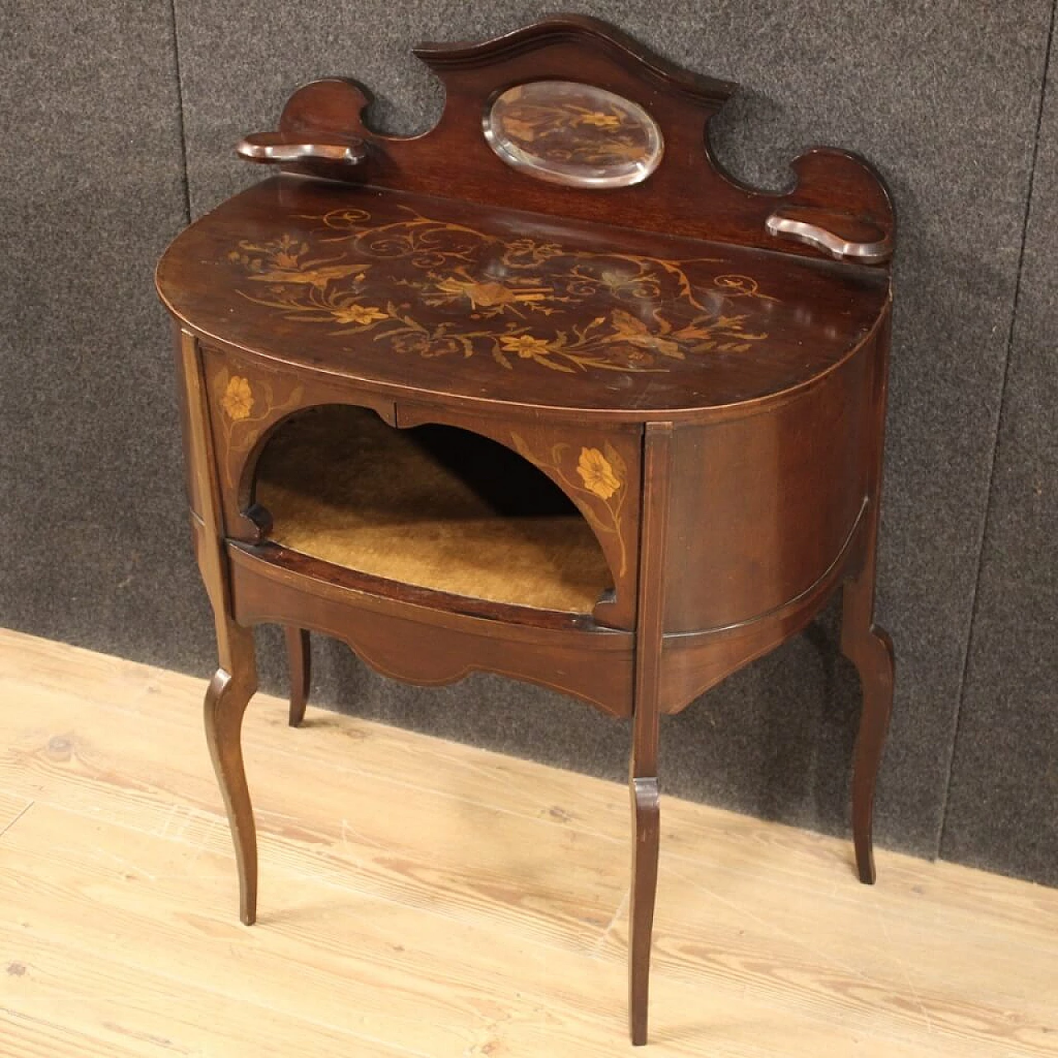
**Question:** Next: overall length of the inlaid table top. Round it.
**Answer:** approximately 66 centimetres

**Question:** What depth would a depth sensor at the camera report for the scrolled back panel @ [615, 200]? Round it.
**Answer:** approximately 244 centimetres

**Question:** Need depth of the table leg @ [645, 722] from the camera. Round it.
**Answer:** approximately 229 centimetres

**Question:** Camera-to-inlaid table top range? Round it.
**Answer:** approximately 228 centimetres

